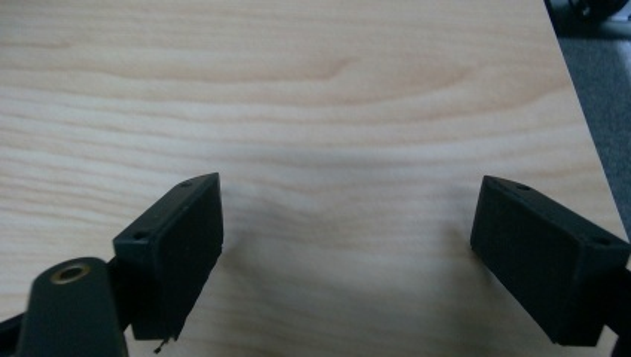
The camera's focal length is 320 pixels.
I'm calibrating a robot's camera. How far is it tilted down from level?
~63°

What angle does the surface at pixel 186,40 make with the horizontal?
~0°

